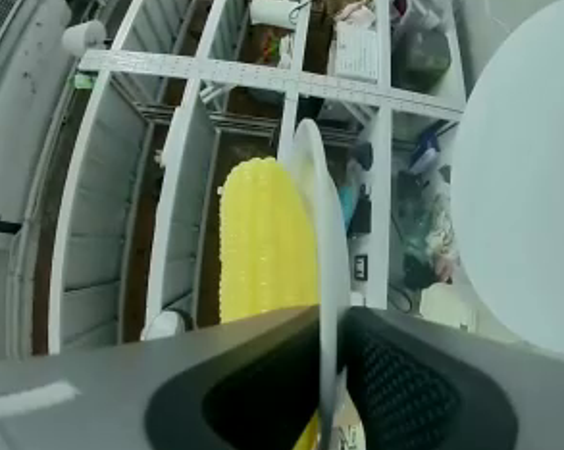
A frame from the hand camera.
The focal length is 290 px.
So how far away from us is point 511,29 in this picture? Give it in m. Just the number.
0.90

Tell me the distance from the camera to point 149,112. Give it in m. Just the number.
1.67

Taking depth into account, what's the distance between point 355,258 and point 435,91? Give it in m. Just the number.
1.01

How far is point 534,133 from me, looking through this camera? Give it in m. Just the number.
0.31

